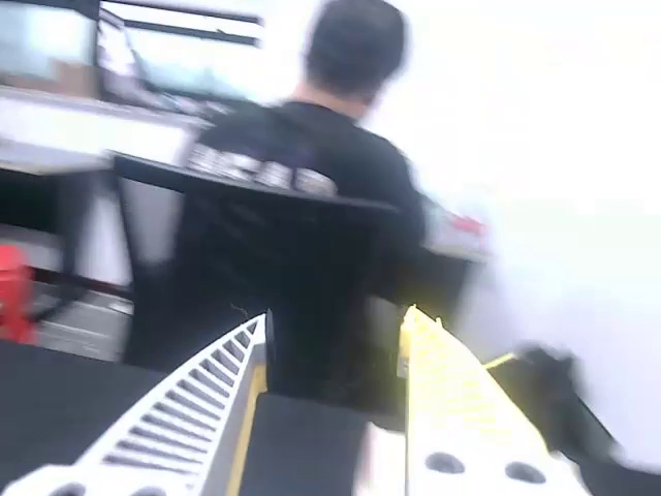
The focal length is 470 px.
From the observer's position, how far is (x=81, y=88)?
2.352 metres

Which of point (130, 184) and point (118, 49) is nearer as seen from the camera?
point (130, 184)

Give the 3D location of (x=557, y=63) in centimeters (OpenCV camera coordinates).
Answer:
(65.8, -49.4, 130.5)

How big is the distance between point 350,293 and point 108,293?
5.578 feet

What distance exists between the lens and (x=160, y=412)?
87 mm

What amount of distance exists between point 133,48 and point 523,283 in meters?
2.048

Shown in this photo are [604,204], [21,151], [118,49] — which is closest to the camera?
[604,204]

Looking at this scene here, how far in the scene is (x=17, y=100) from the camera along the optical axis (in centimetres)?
216.6

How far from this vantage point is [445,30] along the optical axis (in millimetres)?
1549

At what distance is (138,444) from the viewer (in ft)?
0.260

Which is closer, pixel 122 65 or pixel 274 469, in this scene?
pixel 274 469

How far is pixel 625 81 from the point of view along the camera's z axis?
112.5 cm

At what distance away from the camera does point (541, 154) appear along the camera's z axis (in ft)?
4.387

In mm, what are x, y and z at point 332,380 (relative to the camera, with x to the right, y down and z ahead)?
(21, 227, 770)

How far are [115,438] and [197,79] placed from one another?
239.0cm

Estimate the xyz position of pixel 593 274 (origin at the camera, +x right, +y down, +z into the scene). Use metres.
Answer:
(0.668, 0.079, 1.150)

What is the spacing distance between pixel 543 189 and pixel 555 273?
0.777 feet

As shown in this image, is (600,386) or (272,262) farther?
(600,386)

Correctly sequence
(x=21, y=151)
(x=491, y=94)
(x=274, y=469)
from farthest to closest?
(x=21, y=151) → (x=491, y=94) → (x=274, y=469)

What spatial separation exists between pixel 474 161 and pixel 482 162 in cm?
2.7

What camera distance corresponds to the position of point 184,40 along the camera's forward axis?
87.87 inches

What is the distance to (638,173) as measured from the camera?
106.1 cm

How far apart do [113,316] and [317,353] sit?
4.662 feet
